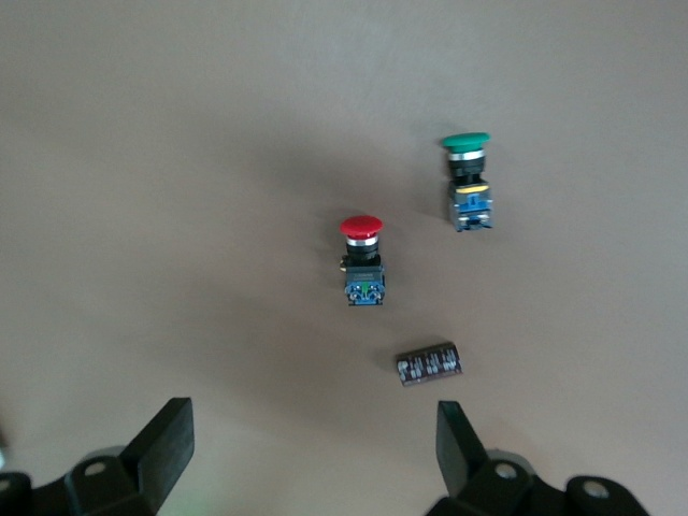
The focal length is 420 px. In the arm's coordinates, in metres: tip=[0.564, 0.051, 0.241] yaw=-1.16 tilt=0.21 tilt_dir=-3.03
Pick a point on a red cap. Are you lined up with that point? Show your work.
Red cap: at (359, 228)
Spot straight below the gripper: (347, 249)
Gap right in the image ≈ 0.011 m
Gap up in the image ≈ 0.019 m
Image right, in the arm's axes = (cos(yaw), sin(yaw)) = (cos(-1.16), sin(-1.16)) = (0.399, -0.917)
Image up, in the arm's axes = (-sin(yaw), cos(yaw)) = (0.917, 0.399)
Move = gap right * image right + gap up * image up = 0.011 * (0.399, -0.917) + 0.019 * (0.917, 0.399) = (0.022, -0.003) m
New position = tip + move = (0.564, 0.051) + (0.022, -0.003) = (0.586, 0.048) m
Length of the move = sqrt(0.022^2 + (-0.003)^2) = 0.022 m
Lined up (within 0.02 m)? 0.022 >= 0.02, so no
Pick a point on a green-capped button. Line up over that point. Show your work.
Green-capped button: at (459, 144)
Spot straight below the gripper: (347, 249)
Gap right in the image ≈ 0.091 m
Gap up in the image ≈ 0.090 m
Image right, in the arm's axes = (cos(yaw), sin(yaw)) = (cos(-1.16), sin(-1.16)) = (0.399, -0.917)
Image up, in the arm's axes = (-sin(yaw), cos(yaw)) = (0.917, 0.399)
Move = gap right * image right + gap up * image up = 0.091 * (0.399, -0.917) + 0.090 * (0.917, 0.399) = (0.119, -0.048) m
New position = tip + move = (0.564, 0.051) + (0.119, -0.048) = (0.683, 0.003) m
Length of the move = sqrt(0.119^2 + (-0.048)^2) = 0.128 m
Already lined up (within 0.02 m)? 0.128 >= 0.02, so no
